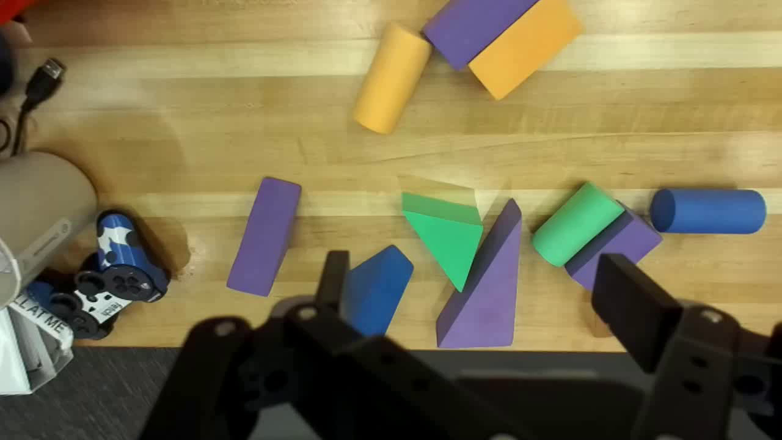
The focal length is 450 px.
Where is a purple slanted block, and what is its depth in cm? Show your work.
Pixel: (264, 238)
Edges: (247, 293), (285, 181)
Size in pixels = sqrt((285 - 247)^2 + (293 - 181)^2) = 118 px
Physical size ≈ 10.5 cm
Depth = focal length * physical size / size in pixels = 450 * 10.5 / 118 = 40.0 cm
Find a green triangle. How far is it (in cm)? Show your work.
Pixel: (449, 234)
Edges: (425, 246), (477, 208)
Size in pixels = sqrt((477 - 425)^2 + (246 - 208)^2) = 64 px
Physical size ≈ 6.1 cm
Depth = focal length * physical size / size in pixels = 450 * 6.1 / 64 = 42.9 cm
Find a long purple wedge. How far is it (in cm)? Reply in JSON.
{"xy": [486, 293], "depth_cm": 41.9}
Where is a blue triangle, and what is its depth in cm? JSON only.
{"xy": [379, 287], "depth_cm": 41.2}
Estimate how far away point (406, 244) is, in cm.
44.6
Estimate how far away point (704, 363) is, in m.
0.090
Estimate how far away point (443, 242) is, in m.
0.397
